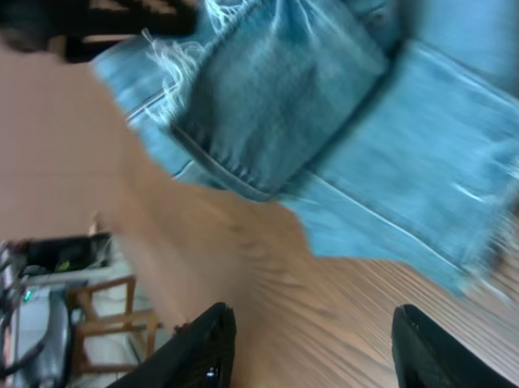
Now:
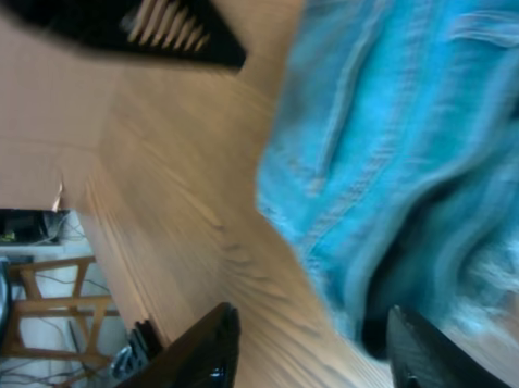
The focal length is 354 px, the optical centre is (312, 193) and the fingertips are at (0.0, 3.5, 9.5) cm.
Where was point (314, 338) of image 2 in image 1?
[331, 320]
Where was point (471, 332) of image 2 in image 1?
[465, 290]
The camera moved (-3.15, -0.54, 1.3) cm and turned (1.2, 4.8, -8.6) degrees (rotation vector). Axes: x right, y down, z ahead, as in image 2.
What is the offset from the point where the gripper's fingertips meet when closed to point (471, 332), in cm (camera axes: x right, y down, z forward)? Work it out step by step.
In image 1: (465, 290)
Lens distortion: small
Without the rotation = (465, 290) rotated by (-1.2, -4.8, 8.6) degrees = (416, 314)
Shift in x = 416 - 471 = -55 px
Pixels from centre = 416 - 312 = 104 px
Depth = (focal length * move right - pixels from centre * move ahead) / shift = (354 * (-3.15) - 104 * 1.3) / (-55) = (-1115.1 - 135.2) / (-55) = -1250.3 / (-55) = 22.7 cm
Right of the camera: about 10.3 cm
Down from the camera: about 9.0 cm
Offset = (right, down, depth) - fingertips = (10.3, 9.0, 22.7) - (0.0, 3.5, 9.5) = (10.3, 5.5, 13.2) cm
Between the fingers? no
